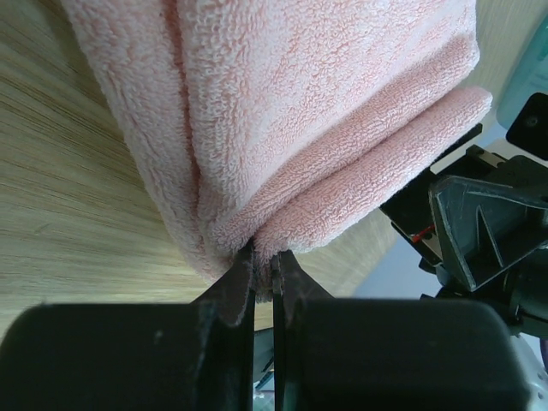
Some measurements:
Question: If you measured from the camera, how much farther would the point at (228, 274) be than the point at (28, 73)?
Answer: 3.6 cm.

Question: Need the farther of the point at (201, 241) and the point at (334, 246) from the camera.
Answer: The point at (334, 246).

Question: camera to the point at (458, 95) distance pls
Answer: 17.2 cm.

